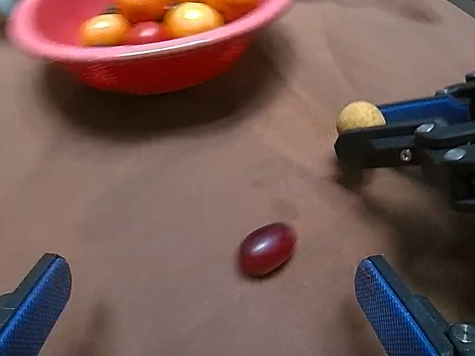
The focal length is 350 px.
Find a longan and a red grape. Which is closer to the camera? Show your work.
Longan: at (359, 116), depth ≈ 17.1 cm
Red grape: at (266, 250), depth ≈ 15.0 cm
Compare the depths: 15.0 < 17.1
Closer to the camera: red grape
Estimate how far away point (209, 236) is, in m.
0.171
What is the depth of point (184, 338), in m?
0.139
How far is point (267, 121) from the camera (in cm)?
22.1
